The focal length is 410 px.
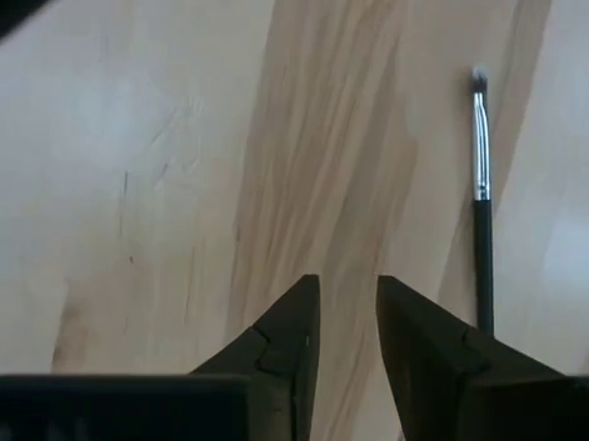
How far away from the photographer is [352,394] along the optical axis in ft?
0.538

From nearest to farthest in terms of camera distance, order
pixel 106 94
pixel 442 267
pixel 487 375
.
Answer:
1. pixel 487 375
2. pixel 106 94
3. pixel 442 267

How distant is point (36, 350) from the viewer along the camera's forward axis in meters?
0.145

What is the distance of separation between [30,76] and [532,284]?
20.8 cm

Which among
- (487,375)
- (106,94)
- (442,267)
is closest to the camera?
(487,375)

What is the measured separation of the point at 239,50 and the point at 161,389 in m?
0.134

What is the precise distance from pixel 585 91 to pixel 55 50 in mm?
206

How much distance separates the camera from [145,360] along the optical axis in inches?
5.94

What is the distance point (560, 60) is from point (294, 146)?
0.119 meters

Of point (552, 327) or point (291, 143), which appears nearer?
point (291, 143)

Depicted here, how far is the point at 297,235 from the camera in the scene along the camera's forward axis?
155 millimetres

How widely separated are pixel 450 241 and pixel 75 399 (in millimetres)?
153

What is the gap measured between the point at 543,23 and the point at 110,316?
20.5cm

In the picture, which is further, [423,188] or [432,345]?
[423,188]

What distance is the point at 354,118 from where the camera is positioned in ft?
0.506

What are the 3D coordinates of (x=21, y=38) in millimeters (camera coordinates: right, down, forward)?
(-89, -60, 136)

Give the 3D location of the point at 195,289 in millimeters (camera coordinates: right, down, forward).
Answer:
(-36, 25, 151)

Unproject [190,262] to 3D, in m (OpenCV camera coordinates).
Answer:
(-0.038, 0.016, 0.150)

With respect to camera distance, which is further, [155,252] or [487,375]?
[155,252]

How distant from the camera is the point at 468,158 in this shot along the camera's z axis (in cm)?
16.2

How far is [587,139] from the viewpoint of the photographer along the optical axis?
0.556 ft

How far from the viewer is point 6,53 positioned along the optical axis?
5.35 inches

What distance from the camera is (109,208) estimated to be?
0.144 meters
